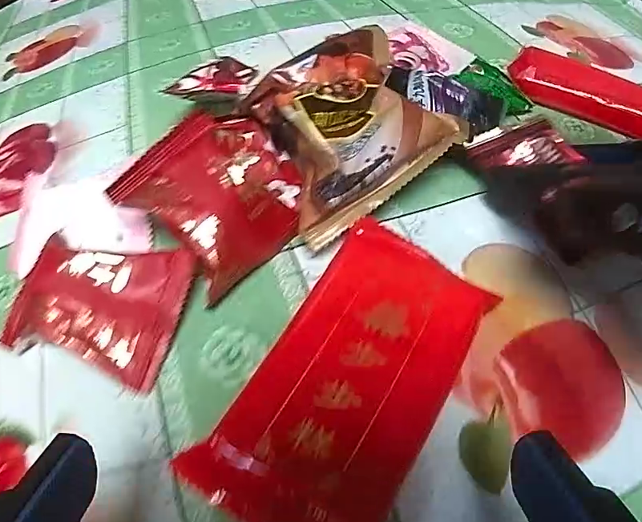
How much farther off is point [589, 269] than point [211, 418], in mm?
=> Approx. 49 mm.
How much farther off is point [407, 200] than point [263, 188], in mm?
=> Approx. 32 mm.
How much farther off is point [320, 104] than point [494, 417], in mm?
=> Approx. 45 mm.
